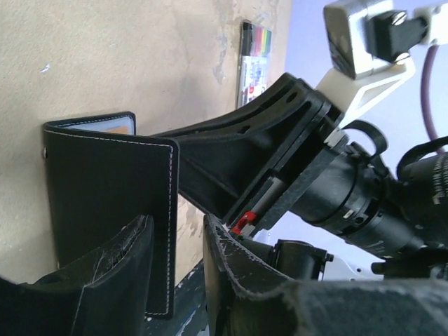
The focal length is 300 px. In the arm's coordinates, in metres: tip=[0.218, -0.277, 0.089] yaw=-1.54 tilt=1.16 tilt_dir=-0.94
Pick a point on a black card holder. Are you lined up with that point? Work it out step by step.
Black card holder: pixel (111, 169)
Where the gripper would land if lowered vertically: (172, 220)
Gap right in the image ≈ -0.007 m
Gap up in the image ≈ 0.024 m
Image right, in the arm's axes = (cos(yaw), sin(yaw)) = (cos(-1.54), sin(-1.54)) = (0.031, -1.000)
Image up, in the arm's axes = (-sin(yaw), cos(yaw)) = (1.000, 0.031)
Move = gap right × image right + gap up × image up = -0.007 × (0.031, -1.000) + 0.024 × (1.000, 0.031) = (0.024, 0.008) m
Target = tip + move = (0.218, -0.277) + (0.024, 0.008) = (0.242, -0.269) m
Length of the move = √(0.024² + 0.008²) = 0.025 m
Lined up (within 0.02 m)? 0.025 ≥ 0.02, so no
